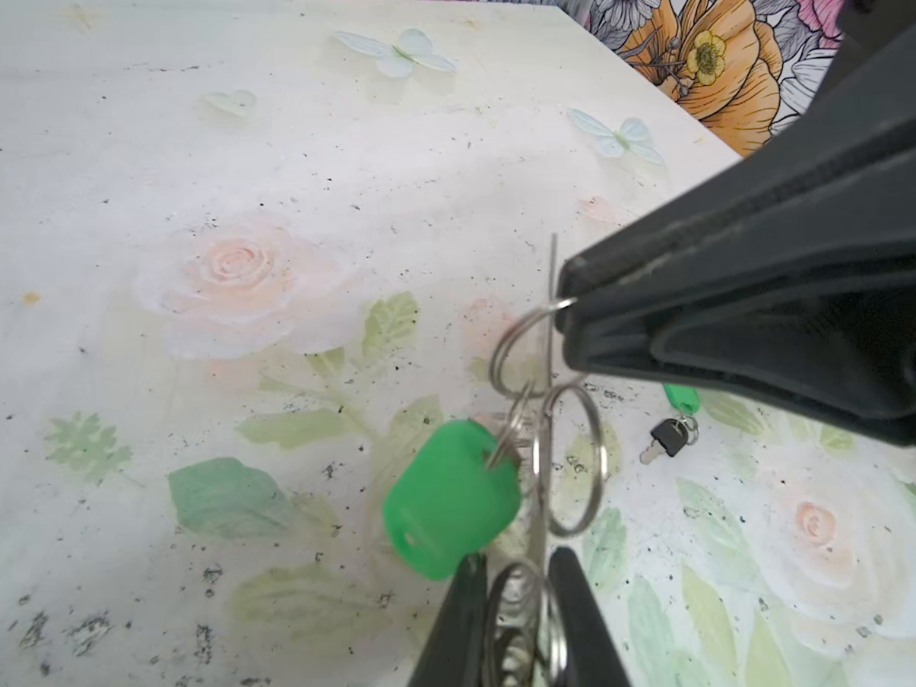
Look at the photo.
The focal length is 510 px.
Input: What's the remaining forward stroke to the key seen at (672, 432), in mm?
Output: 182 millimetres.
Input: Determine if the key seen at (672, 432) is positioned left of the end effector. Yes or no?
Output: No.
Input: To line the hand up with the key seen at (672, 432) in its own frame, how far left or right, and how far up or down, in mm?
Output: Right by 92 millimetres, down by 126 millimetres.
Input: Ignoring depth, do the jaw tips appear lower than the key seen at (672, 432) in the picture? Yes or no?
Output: Yes.
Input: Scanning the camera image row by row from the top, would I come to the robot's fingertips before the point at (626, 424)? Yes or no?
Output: No.
